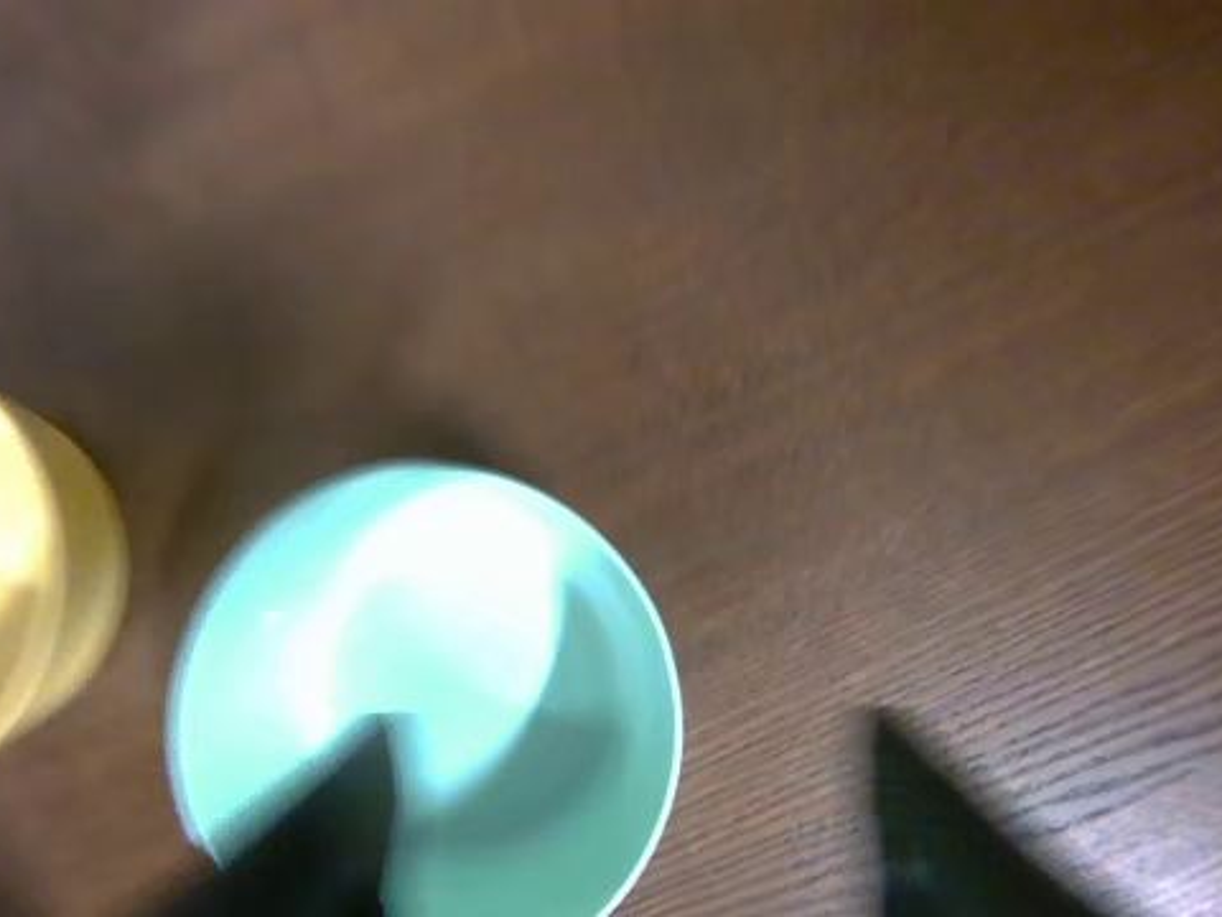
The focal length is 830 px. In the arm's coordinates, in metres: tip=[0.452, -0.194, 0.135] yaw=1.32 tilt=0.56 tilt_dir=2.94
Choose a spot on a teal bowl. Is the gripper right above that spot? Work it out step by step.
Teal bowl: at (418, 666)
Where the gripper would land: (630, 647)
Gap right in the image ≈ -0.061 m
Gap up in the image ≈ -0.006 m
Image right, in the arm's axes = (cos(yaw), sin(yaw)) = (cos(1.32), sin(1.32)) = (0.248, 0.969)
Image up, in the arm's axes = (-sin(yaw), cos(yaw)) = (-0.969, 0.248)
Move = gap right * image right + gap up * image up = -0.061 * (0.248, 0.969) + (-0.006) * (-0.969, 0.248) = (-0.009, -0.061) m
Target = tip + move = (0.452, -0.194) + (-0.009, -0.061) = (0.443, -0.255) m
Distance to move = sqrt((-0.009)^2 + (-0.061)^2) = 0.062 m
Lined up (within 0.02 m)? 0.062 >= 0.02, so no
